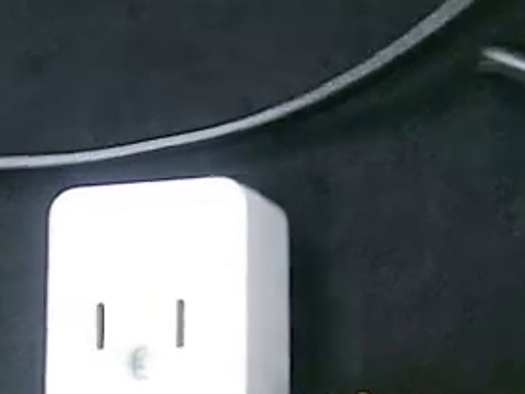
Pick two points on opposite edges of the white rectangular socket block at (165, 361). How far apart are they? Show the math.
True span ≈ 3.2 cm
Endpoints: (46, 361), (289, 361)
Span in the image = 289 - 46 = 243 px
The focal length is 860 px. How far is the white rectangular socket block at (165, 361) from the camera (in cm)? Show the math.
Distance from the camera = focal length · true span / span in the image = 860 · 3.2 / 243 = 11.3 cm
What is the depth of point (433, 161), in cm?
13.4
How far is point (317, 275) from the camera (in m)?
0.13
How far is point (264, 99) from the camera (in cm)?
13.5
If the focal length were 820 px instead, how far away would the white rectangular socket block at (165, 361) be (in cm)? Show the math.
Distance from the camera = focal length · true span / span in the image = 820 · 3.2 / 243 = 10.8 cm
